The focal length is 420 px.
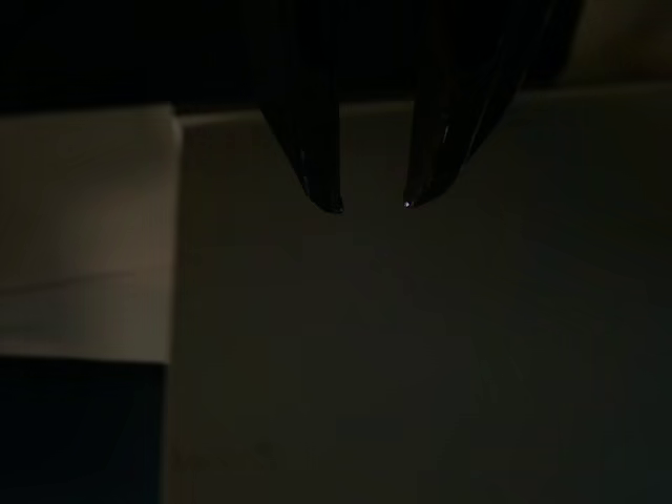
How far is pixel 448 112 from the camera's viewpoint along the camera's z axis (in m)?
0.071

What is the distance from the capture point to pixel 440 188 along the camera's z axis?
0.307 feet
